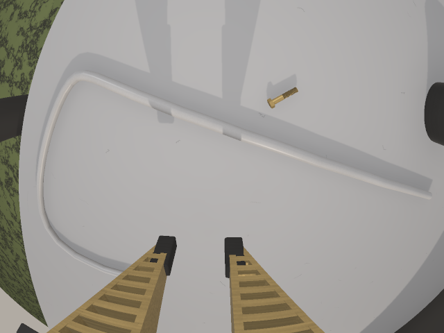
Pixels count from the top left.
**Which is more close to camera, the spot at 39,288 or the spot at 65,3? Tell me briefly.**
The spot at 65,3 is nearer.

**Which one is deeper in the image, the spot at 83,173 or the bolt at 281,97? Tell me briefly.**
The spot at 83,173, it's more distant.

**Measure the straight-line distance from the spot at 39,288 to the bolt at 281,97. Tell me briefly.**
About 40.4 cm, straight-line.

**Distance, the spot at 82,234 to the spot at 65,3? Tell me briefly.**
The distance is about 17.8 cm.

